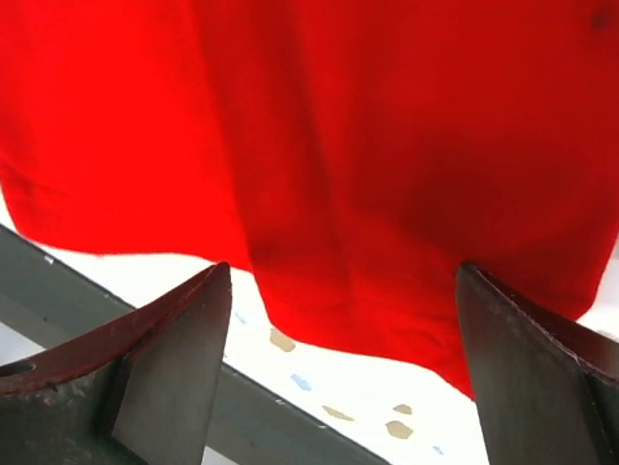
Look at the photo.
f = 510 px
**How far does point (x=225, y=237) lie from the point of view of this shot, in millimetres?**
178 millimetres

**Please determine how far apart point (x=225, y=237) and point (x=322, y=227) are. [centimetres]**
4.1 centimetres

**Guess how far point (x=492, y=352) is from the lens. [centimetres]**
11.2 centimetres

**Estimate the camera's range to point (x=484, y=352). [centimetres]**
11.8 centimetres

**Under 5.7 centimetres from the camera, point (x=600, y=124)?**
no

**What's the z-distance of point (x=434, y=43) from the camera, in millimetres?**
103 millimetres

